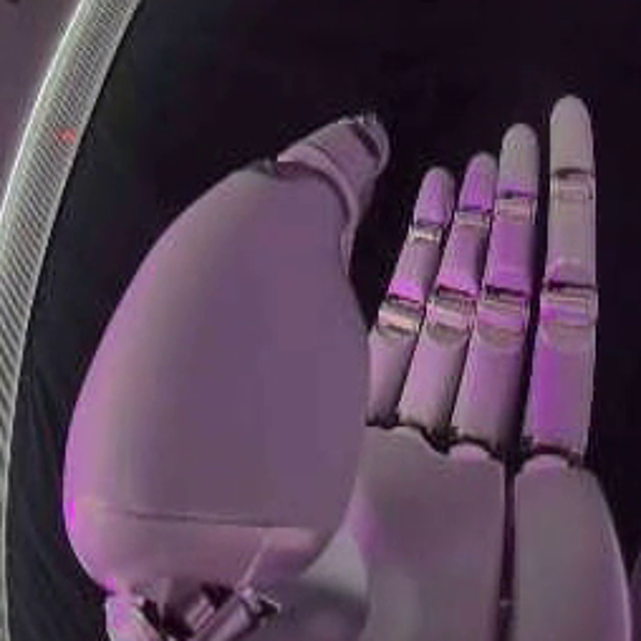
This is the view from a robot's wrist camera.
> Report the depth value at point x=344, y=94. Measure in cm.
57.7cm
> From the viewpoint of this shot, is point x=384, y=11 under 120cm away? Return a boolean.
true
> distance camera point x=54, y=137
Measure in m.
0.829m
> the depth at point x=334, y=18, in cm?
60.5cm
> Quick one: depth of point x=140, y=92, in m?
0.822m
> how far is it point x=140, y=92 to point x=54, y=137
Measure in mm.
334mm
